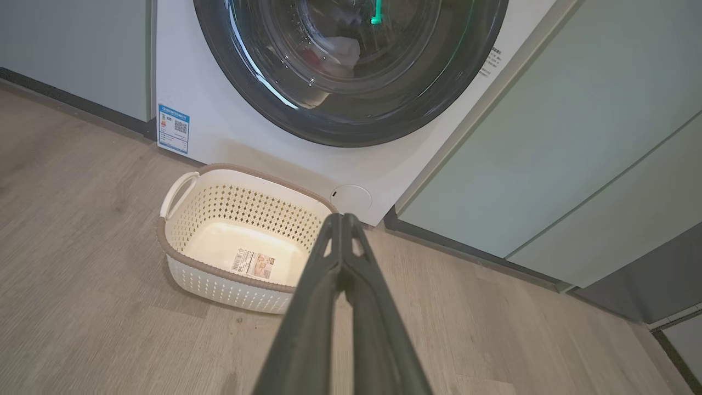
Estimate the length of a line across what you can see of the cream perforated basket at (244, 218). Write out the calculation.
Physical span ≈ 24.9 cm
Endpoints: (212, 299), (262, 174)
Apparent span = √((262 − 212)² + (299 − 174)²) = 135 px
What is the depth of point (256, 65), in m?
0.486
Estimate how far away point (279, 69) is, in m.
0.500
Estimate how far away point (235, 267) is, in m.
0.542
